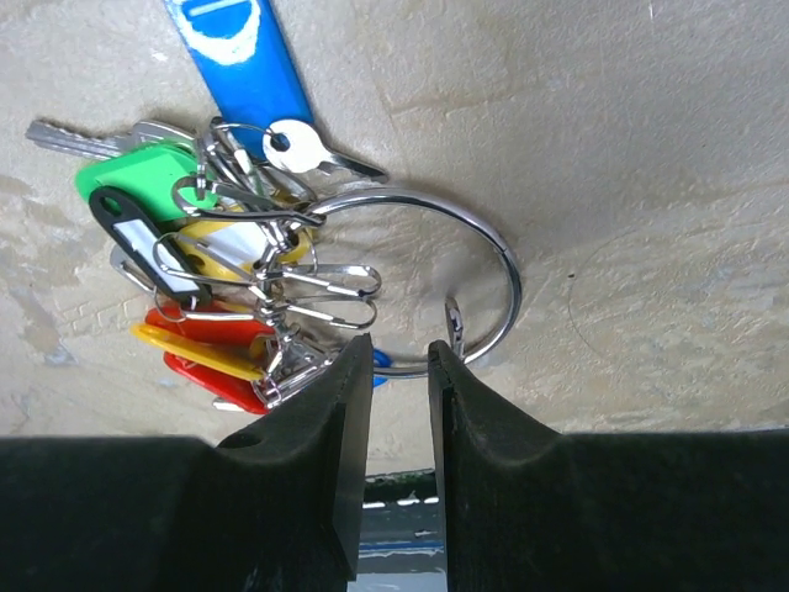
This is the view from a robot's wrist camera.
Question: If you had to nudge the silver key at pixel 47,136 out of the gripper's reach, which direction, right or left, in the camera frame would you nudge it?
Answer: left

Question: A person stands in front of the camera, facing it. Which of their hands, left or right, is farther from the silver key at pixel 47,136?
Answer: left

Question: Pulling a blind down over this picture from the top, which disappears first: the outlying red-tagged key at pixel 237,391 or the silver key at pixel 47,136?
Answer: the silver key

